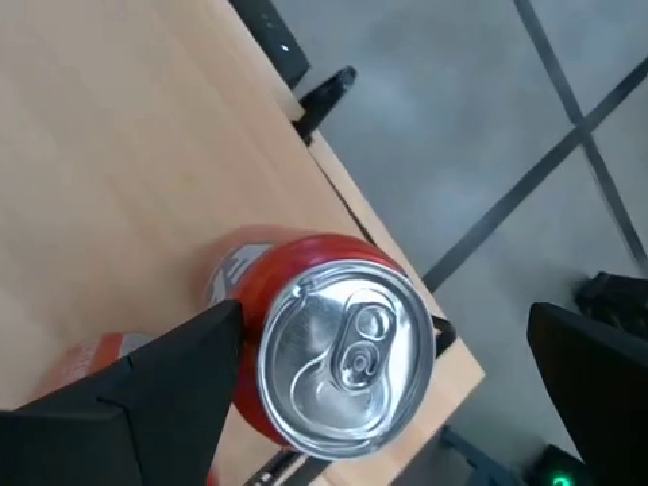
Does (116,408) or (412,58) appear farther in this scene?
(412,58)

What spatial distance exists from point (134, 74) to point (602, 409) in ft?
0.704

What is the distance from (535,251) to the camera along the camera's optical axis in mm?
1639

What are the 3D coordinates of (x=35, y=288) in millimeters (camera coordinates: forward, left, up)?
(195, 123, -19)

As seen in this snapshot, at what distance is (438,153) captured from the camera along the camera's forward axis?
143.2 cm

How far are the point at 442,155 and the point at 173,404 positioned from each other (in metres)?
1.465

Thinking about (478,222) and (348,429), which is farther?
(478,222)

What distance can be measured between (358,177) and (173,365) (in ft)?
4.215

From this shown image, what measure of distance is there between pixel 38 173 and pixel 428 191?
1331mm

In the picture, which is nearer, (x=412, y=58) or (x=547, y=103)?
(x=412, y=58)

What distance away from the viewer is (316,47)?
1.255 metres

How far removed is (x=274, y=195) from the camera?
0.756ft

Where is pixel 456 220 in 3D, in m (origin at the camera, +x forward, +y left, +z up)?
(1.486, -0.462, 0.077)

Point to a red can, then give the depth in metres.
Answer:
(342, 353), 0.113 metres

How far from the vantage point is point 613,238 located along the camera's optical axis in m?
1.813

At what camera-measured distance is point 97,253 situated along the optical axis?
7.98 inches

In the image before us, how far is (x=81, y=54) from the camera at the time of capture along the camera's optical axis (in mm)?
195

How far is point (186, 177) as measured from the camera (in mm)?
214
